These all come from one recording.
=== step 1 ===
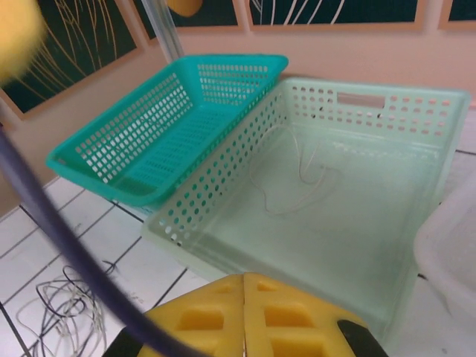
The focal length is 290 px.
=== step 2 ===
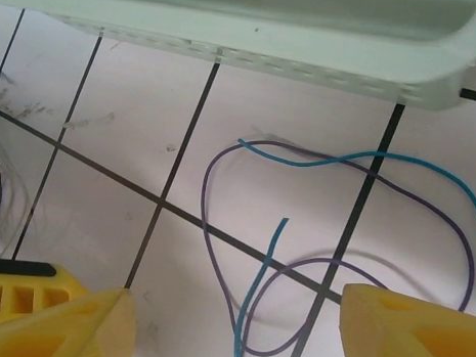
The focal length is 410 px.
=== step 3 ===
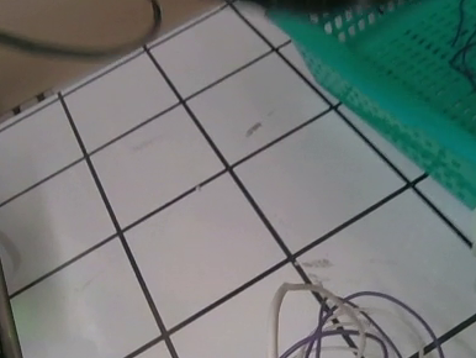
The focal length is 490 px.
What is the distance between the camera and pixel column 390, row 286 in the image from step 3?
29.9cm

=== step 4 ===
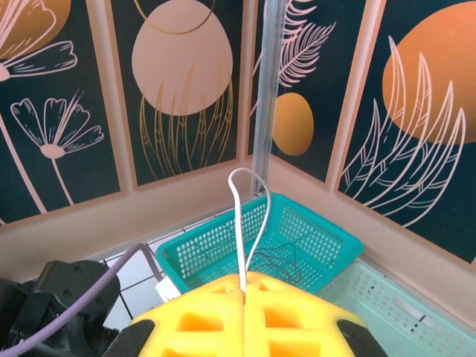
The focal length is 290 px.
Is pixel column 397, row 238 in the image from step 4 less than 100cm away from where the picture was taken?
yes

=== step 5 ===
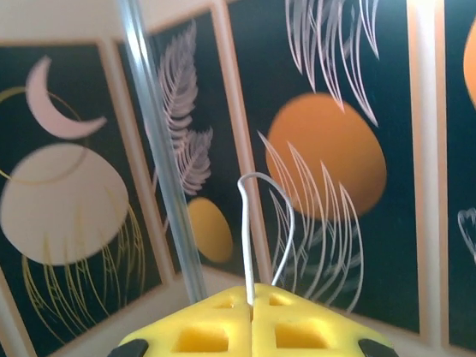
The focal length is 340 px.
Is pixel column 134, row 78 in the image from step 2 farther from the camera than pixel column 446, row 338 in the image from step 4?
no

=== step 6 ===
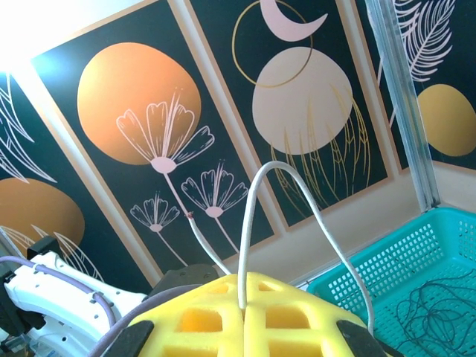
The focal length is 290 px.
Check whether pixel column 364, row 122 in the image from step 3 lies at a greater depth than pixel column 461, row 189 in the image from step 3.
yes

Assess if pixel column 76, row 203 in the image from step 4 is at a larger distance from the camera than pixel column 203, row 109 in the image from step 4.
no

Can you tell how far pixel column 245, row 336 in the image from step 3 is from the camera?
30.6cm

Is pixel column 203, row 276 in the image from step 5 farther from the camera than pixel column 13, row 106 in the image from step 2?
yes

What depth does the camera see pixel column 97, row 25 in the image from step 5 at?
74.3cm

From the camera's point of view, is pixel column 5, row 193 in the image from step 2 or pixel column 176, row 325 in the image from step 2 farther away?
pixel column 5, row 193 in the image from step 2

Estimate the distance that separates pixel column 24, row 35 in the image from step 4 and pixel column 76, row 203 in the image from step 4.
33.7cm

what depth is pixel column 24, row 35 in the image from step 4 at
48.4cm

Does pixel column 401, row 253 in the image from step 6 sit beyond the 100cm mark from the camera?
no

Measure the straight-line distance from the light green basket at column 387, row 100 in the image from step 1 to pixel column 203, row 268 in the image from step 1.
32.9cm

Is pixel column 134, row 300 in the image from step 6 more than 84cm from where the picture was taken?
no

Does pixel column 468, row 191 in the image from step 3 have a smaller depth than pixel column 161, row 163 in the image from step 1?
yes

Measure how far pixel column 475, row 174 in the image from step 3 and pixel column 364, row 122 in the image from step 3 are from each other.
13.4cm

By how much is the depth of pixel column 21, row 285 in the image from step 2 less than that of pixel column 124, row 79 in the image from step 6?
47.2cm

